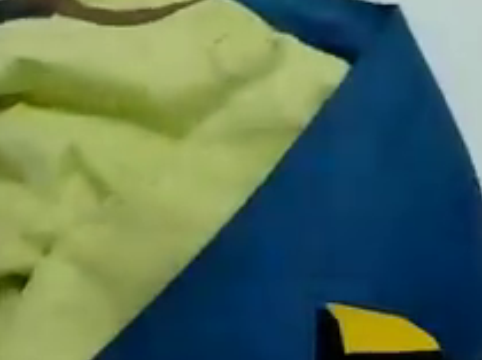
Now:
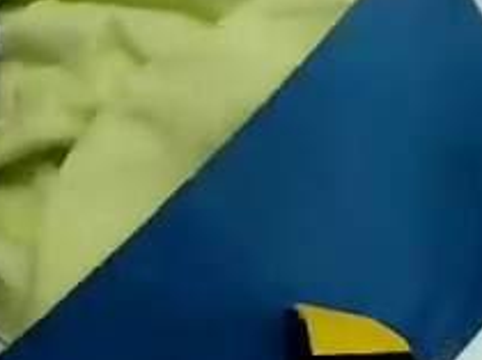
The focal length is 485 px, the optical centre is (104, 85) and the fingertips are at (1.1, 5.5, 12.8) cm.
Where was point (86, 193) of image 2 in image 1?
[45, 324]
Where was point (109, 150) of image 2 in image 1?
[66, 281]
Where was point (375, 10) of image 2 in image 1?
[337, 121]
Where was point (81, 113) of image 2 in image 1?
[42, 239]
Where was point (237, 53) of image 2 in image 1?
[195, 176]
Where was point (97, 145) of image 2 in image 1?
[55, 275]
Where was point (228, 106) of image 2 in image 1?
[182, 236]
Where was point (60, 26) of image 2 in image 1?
[26, 141]
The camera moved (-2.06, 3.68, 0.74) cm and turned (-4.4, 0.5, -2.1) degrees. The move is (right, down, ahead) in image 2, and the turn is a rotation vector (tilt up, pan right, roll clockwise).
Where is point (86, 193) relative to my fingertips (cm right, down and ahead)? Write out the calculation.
In image 1: (45, 324)
Lens distortion: too large to triangulate
Depth by eye ≈ 14.0 cm
Right of the camera = (x - centre x) · depth / focal length = (86 - 104) · 14.0 / 485 = -0.5 cm
Down from the camera = (y - centre y) · depth / focal length = (193 - 85) · 14.0 / 485 = 3.1 cm
From the fingertips = (right, down, depth) - fingertips = (-0.5, 3.1, 14.0) - (1.1, 5.5, 12.8) = (-1.6, -2.4, 1.2) cm
Between the fingers? no
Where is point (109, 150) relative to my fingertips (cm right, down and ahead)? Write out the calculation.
In image 1: (66, 281)
Lens distortion: too large to triangulate
Depth by eye ≈ 14.6 cm
Right of the camera = (x - centre x) · depth / focal length = (109 - 104) · 14.6 / 485 = 0.2 cm
Down from the camera = (y - centre y) · depth / focal length = (150 - 85) · 14.6 / 485 = 2.0 cm
From the fingertips = (right, down, depth) - fingertips = (0.2, 2.0, 14.6) - (1.1, 5.5, 12.8) = (-0.9, -3.5, 1.8) cm
Between the fingers? no
